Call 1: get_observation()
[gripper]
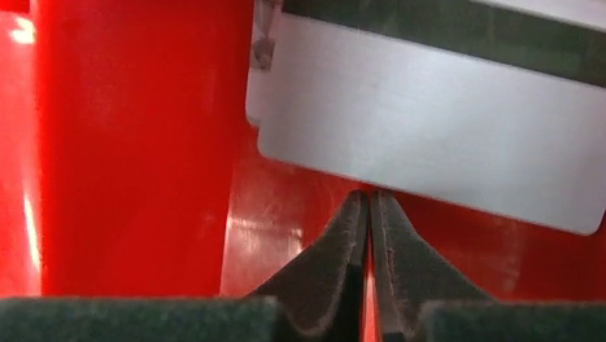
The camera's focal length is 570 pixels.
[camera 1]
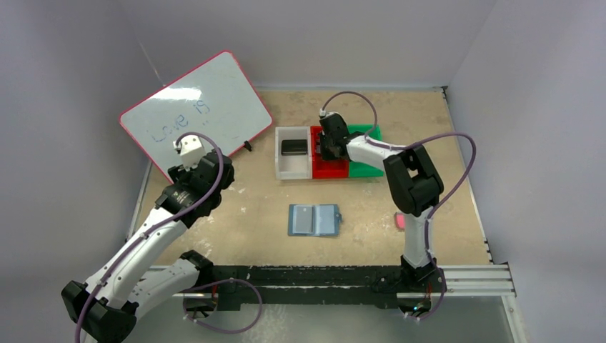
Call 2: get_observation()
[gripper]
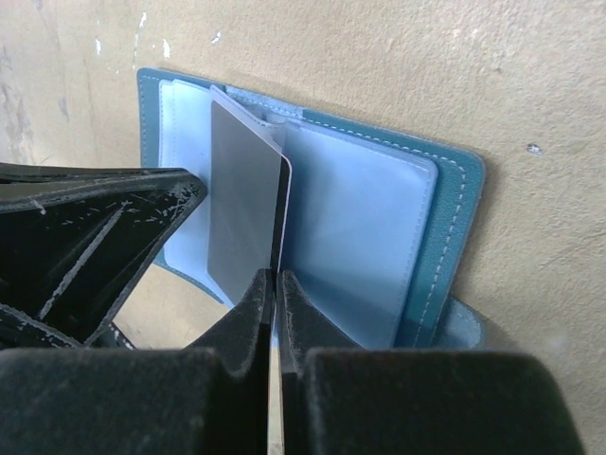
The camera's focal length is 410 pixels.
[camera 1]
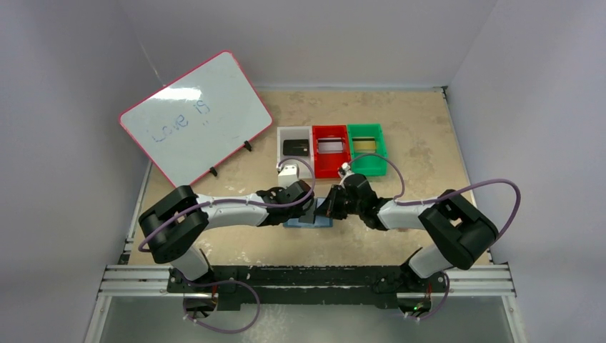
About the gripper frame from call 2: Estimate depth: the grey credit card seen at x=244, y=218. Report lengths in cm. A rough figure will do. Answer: Approx. 16 centimeters.
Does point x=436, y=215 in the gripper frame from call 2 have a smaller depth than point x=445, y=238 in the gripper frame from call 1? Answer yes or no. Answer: Yes.
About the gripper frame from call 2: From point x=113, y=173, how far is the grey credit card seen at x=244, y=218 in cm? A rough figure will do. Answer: Approx. 5 centimeters.
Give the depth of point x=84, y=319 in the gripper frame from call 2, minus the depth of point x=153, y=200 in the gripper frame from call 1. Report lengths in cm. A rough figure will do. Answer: 4 centimeters.
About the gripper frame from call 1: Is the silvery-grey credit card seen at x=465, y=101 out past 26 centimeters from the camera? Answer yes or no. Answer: No.
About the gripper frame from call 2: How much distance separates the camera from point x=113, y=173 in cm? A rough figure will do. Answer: Approx. 15 centimeters.
